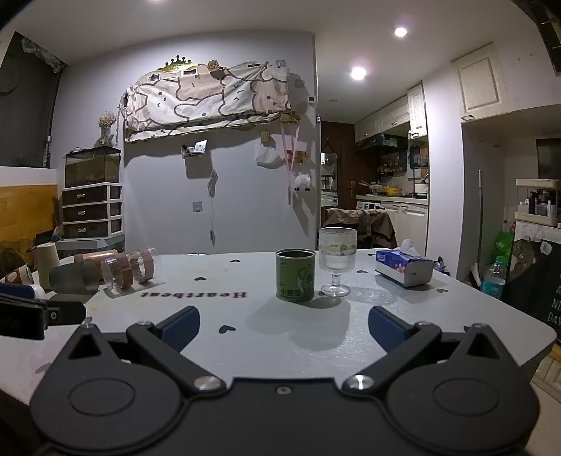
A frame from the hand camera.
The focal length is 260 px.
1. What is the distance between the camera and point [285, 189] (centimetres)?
139.8
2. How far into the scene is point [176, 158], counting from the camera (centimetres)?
128.7
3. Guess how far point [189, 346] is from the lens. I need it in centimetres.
30.7
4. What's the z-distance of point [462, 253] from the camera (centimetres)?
155.3
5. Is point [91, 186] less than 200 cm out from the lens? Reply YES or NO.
YES
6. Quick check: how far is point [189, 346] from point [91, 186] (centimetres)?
121.5
